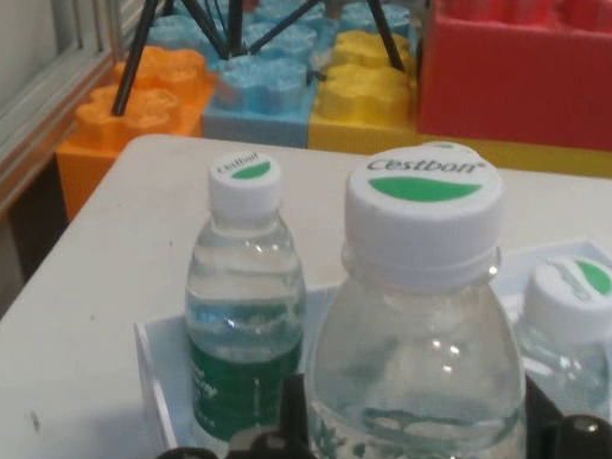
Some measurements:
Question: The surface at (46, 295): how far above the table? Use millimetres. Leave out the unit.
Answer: 0

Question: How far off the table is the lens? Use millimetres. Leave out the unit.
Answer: 336

